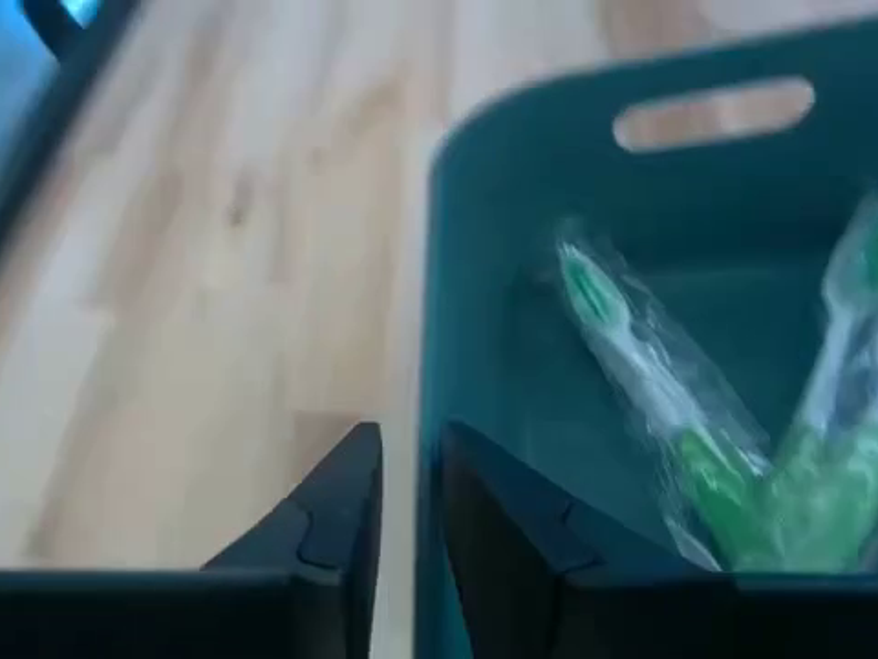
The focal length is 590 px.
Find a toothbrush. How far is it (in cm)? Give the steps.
Pixel: (716, 469)
Edges: (568, 243), (766, 553)
Span in the image = sqrt((766 - 568)^2 + (553 - 243)^2) = 368 px
Physical span: about 9.8 cm
Distance from the camera = focal length * physical span / span in the image = 590 * 9.8 / 368 = 15.7 cm
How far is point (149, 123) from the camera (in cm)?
36.0
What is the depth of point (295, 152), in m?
0.302
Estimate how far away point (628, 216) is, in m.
0.182
